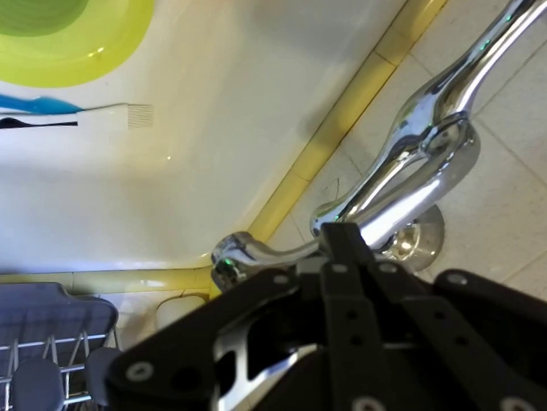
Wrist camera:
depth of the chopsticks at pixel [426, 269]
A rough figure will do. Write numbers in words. not in frame
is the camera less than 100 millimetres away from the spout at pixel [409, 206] no
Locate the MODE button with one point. not visible
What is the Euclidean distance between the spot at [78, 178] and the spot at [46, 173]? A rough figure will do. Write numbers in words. thirty-eight millimetres
